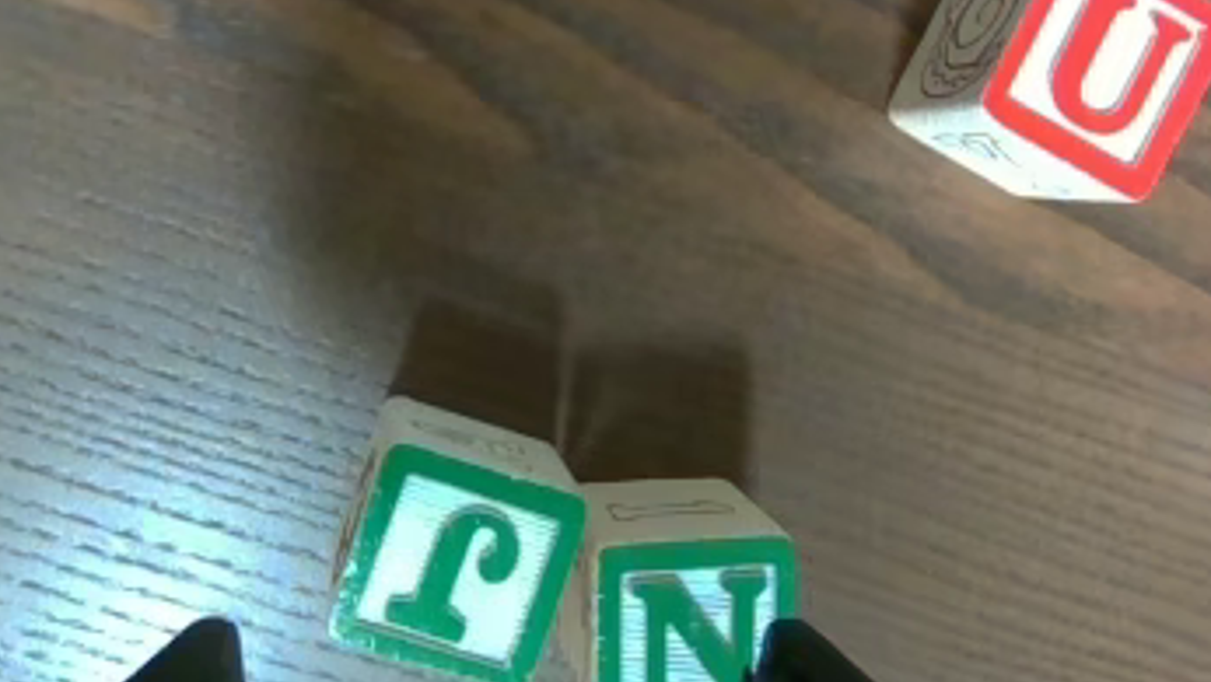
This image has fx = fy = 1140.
> the cube at <460, 540>, width
Measure in metres. A rough figure will do.
0.03
> How far into the scene is the cube at <460, 540>, counting from the camera? Measure in metres. A rough figure will do.
0.16
> How far off is the block at <1058, 75> from whoever took this picture? Measure in metres. A rough figure will do.
0.16
> Estimate the distance that separates the block at <1058, 75> and the cube at <460, 540>. Measure in metres. A rough figure will do.
0.11
